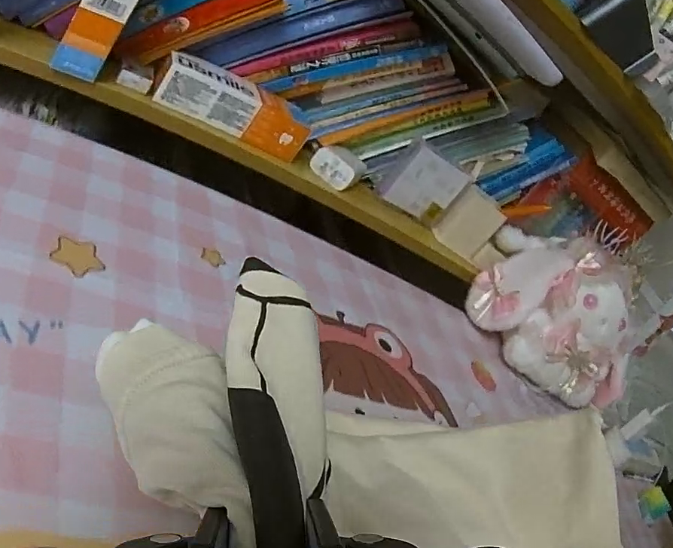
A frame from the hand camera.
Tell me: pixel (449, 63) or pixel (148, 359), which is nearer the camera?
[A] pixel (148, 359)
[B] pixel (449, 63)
[A] pixel (148, 359)
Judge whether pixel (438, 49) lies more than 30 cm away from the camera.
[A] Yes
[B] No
[A] Yes
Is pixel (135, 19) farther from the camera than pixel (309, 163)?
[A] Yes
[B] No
[B] No
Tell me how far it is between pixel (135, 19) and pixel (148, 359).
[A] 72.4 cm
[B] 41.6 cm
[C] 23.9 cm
[B] 41.6 cm
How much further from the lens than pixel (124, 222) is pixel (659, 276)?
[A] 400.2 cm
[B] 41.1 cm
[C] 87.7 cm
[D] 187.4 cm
[B] 41.1 cm
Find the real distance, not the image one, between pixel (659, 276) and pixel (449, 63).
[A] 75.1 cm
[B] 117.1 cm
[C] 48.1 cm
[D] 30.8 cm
[C] 48.1 cm
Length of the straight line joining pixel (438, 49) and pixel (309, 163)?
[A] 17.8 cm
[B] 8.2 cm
[A] 17.8 cm
